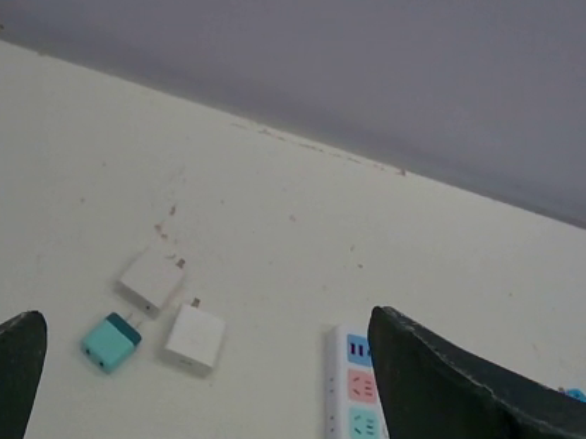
**Question:** Is the teal charger's pixel x-coordinate less than half the image width?
Options: yes | no
**Answer:** yes

**Question:** If a printed copy of the photo were rotated by 180 degrees twice, where would the white adapter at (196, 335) be, left or right?
Options: left | right
**Answer:** left

